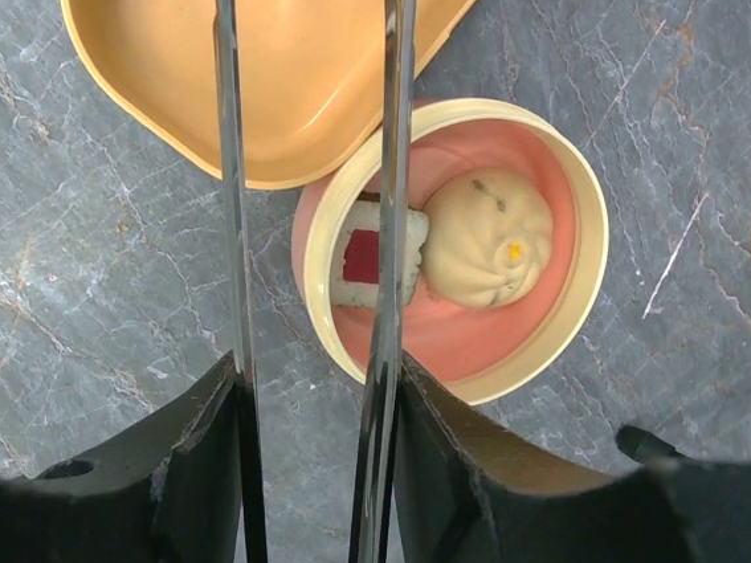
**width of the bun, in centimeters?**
4.9 cm

